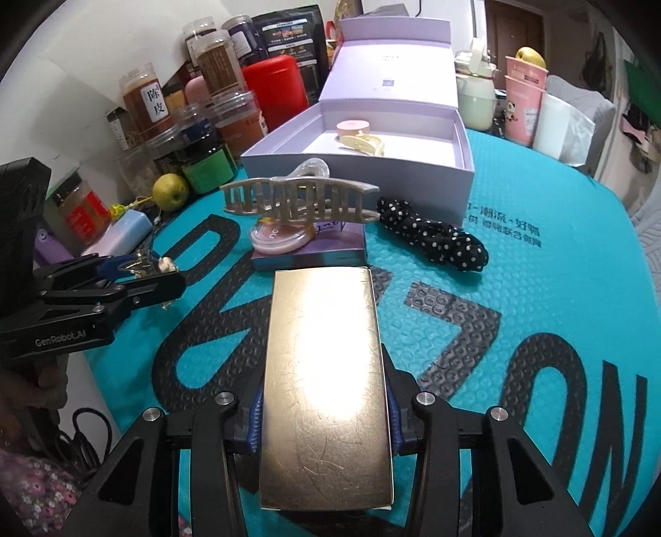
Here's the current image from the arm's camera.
Query: What is the direct line distance between the spot at [146, 139] and the spot at [312, 275], in cm? Roughly is fine. Answer in JSON.
Result: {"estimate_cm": 36}
Query: distance from camera to the spot at [343, 225], in cm? Roughly is fine. Answer in JSON.
Result: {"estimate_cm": 20}
Query: Camera-to-spot at [200, 172] range, in cm? Roughly is fine. Answer in JSON.
Result: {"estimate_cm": 28}
Query: Let me know the depth of the spot at [418, 337]. [cm] Roughly is fine. Answer in JSON.
Result: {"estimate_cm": 15}
Query: I need to know: is the spot at [363, 244] nearer the camera than the spot at [293, 85] is? Answer in JSON.
Result: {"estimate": true}
Query: how far away is the spot at [146, 139] from the camera in this shot
[cm] Roughly is fine. Answer in JSON.
Result: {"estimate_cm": 26}
